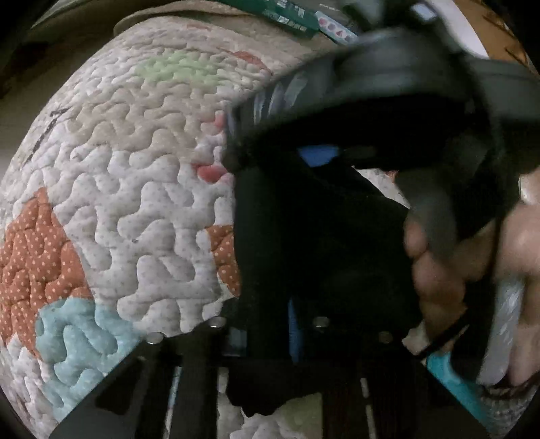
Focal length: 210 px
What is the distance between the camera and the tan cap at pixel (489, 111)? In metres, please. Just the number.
no tan cap in this image

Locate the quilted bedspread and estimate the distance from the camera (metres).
(134, 202), 0.099 meters

